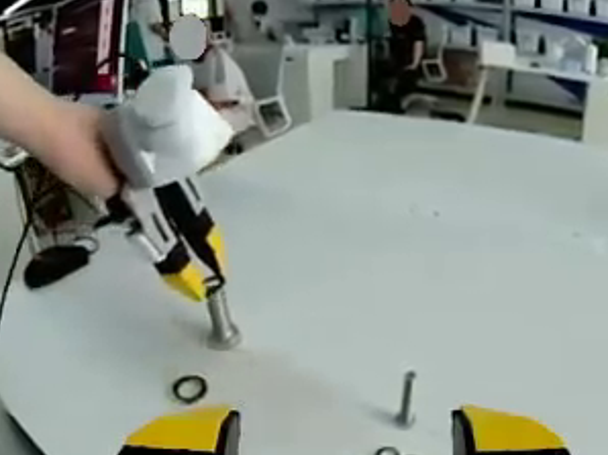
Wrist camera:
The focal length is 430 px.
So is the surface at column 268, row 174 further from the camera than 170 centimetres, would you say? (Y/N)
N
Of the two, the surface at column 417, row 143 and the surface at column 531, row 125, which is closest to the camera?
the surface at column 417, row 143
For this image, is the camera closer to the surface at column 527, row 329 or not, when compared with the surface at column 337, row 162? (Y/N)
Y
